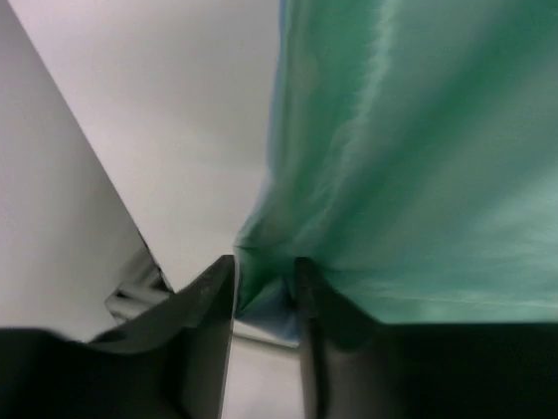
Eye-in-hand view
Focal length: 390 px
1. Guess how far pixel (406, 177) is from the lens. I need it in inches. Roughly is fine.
7 in
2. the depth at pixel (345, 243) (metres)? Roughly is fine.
0.18 m
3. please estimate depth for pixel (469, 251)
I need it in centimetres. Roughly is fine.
18 cm
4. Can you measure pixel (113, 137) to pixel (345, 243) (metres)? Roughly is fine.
0.16 m
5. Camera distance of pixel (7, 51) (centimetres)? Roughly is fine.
28 cm
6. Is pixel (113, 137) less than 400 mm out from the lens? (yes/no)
yes
